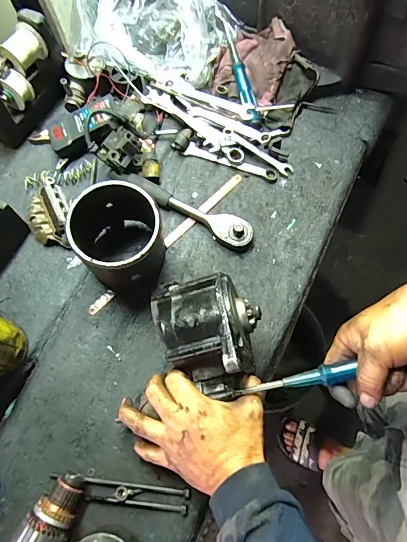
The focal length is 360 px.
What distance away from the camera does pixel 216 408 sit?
1.239 feet

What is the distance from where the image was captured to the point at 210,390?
0.406 metres

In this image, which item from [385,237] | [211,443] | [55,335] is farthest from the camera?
[385,237]

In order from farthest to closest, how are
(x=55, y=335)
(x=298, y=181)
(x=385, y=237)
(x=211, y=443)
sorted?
(x=385, y=237), (x=298, y=181), (x=55, y=335), (x=211, y=443)

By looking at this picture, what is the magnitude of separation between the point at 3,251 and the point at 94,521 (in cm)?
35.7

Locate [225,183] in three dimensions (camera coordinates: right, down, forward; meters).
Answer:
(0.035, -0.142, 0.572)

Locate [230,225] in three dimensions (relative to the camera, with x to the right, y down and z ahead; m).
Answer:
(0.039, -0.068, 0.523)

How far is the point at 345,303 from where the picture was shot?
1296 mm

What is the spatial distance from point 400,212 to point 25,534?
148.1cm

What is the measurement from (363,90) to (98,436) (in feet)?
2.217

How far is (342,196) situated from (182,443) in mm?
419

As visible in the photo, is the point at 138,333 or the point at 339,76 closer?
the point at 138,333

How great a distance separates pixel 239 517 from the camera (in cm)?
31.8

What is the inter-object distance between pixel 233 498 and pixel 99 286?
0.311 m

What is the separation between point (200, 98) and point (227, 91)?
0.047m

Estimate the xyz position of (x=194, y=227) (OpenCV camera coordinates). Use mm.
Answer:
(-14, -67, 546)

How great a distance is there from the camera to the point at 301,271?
51.2 centimetres

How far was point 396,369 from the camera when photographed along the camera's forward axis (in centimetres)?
34.5

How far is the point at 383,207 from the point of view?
4.556 feet

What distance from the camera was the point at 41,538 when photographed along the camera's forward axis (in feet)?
1.223

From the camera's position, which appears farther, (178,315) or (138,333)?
(138,333)

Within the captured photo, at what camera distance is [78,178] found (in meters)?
0.579

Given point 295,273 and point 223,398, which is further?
point 295,273
